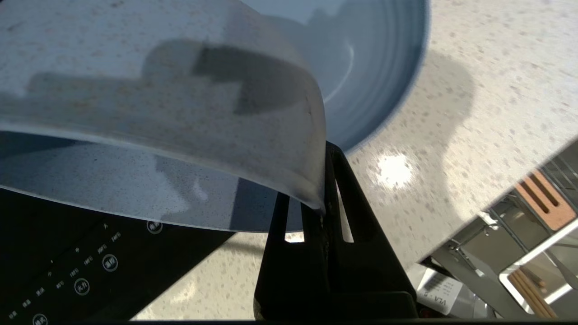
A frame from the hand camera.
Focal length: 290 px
**Please report the distance between the lens and the point at (118,247).
1. 9.1 inches
2. 30.1 inches
3. 16.5 inches
4. 54.7 inches**
1.

**What's the distance to the point at (327,74) from the camera position?
1. 8.5 inches
2. 17.1 inches
3. 34.4 inches**
1.

**Depth order question: does the point at (59,301) come after the point at (407,62) going away from the camera?
1. No
2. Yes**
2.

